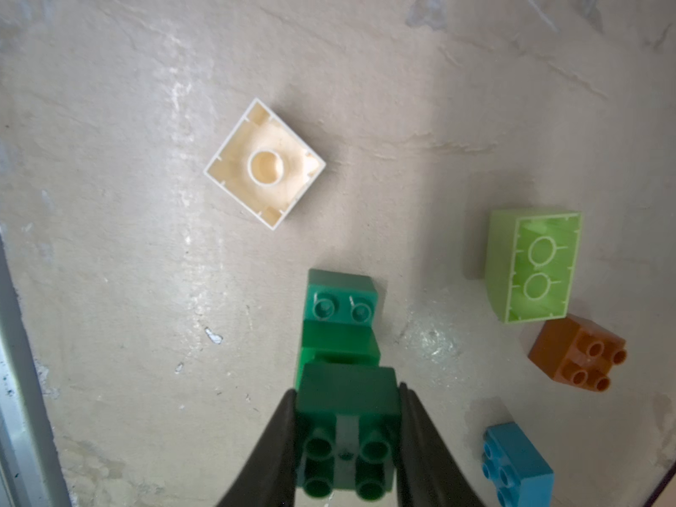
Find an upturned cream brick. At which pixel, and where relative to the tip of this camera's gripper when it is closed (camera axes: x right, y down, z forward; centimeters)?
(264,164), offset (-3.1, -8.1, 1.1)

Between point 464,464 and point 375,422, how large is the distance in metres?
0.150

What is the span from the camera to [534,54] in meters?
0.123

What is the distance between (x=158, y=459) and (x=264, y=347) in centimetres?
8.7

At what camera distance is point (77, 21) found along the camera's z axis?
4.20 inches

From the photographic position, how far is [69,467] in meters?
0.157

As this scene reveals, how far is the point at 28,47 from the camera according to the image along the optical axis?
0.107m

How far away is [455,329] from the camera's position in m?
0.157

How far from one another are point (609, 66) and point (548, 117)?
3.5 cm

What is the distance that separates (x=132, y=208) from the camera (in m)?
0.125

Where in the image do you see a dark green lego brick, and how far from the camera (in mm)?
(348,395), 88 mm

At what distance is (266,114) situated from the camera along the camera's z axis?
0.333 ft

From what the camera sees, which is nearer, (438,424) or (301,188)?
(301,188)

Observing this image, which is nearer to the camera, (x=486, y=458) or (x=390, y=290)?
(x=390, y=290)

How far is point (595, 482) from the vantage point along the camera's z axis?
0.666 feet

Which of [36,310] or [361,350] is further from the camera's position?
[36,310]

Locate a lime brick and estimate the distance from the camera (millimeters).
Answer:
(533,265), 129 millimeters

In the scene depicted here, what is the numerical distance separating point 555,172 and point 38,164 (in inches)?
9.05

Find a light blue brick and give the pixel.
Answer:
[514,467]

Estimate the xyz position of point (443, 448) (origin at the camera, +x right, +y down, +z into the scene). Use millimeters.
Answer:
(26, 45, 70)

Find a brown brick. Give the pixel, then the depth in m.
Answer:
(579, 353), 0.146 m

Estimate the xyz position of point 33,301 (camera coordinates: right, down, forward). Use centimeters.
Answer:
(-13.6, 2.0, 13.2)
